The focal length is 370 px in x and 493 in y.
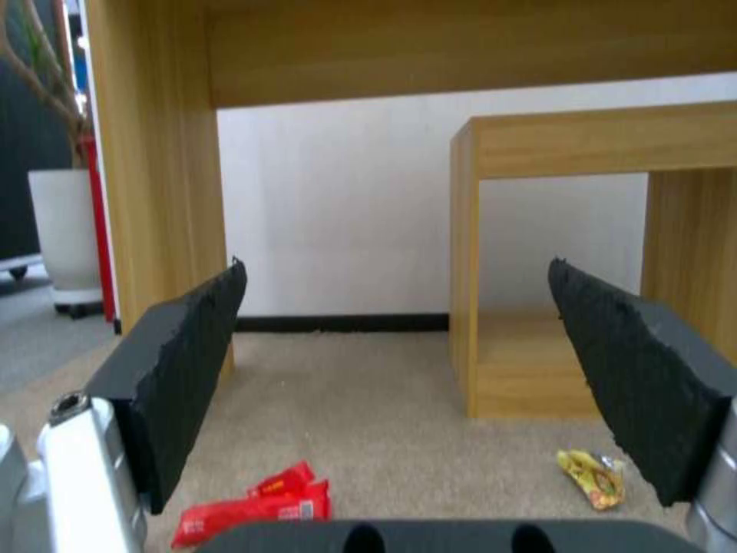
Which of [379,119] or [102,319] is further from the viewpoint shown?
[102,319]

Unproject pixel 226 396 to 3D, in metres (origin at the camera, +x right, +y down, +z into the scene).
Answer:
(-0.363, 0.227, 0.927)

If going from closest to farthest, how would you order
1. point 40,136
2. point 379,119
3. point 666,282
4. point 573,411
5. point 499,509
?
point 499,509 < point 573,411 < point 666,282 < point 379,119 < point 40,136

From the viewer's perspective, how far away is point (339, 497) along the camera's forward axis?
613 mm

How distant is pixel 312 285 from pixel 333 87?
53.8cm

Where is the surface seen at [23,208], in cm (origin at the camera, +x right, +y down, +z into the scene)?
(-192.7, -28.5, 202.9)

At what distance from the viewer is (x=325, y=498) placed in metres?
0.573

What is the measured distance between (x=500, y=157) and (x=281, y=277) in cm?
83.1

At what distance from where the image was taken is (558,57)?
34.74 inches

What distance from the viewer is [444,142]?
3.982 ft

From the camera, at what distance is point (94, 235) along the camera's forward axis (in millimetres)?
1555

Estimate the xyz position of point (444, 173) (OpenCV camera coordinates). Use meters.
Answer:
(0.248, -0.258, 1.225)

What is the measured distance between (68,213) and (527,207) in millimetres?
1794

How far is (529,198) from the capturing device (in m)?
1.204

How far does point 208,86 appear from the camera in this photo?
946 mm

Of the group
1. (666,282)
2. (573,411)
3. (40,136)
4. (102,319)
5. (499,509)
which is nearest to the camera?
(499,509)

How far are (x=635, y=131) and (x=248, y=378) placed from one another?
3.276ft

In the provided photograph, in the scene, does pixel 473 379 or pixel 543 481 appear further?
pixel 473 379

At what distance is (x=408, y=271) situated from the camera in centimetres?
126.5

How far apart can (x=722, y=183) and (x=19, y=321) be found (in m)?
2.462

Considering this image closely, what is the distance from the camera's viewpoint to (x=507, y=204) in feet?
3.981

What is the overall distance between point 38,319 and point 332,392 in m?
1.544

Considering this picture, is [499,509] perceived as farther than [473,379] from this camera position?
No
